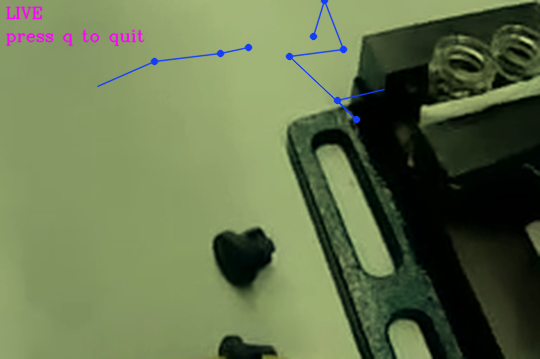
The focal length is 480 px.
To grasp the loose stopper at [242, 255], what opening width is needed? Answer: The breadth of the loose stopper at [242, 255] is about 1.9 centimeters.
